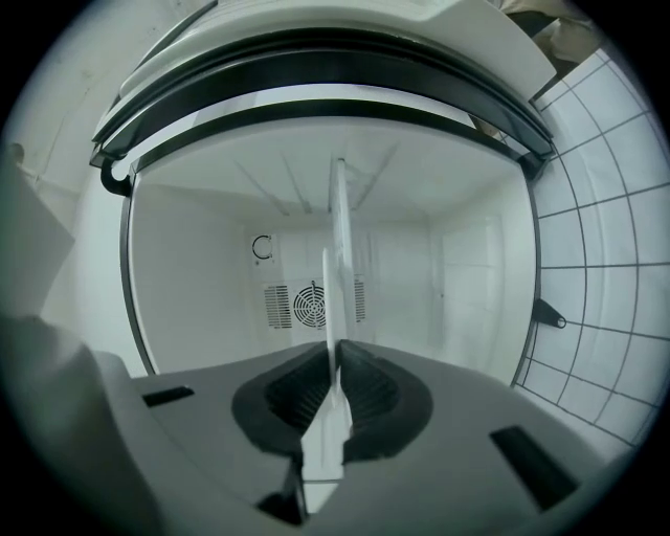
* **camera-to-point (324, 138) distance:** 3.7 in
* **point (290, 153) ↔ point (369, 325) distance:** 11.9 in
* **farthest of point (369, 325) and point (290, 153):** point (369, 325)
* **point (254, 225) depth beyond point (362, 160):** 5.9 in
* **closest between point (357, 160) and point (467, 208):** point (357, 160)
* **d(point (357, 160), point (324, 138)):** 1.6 in
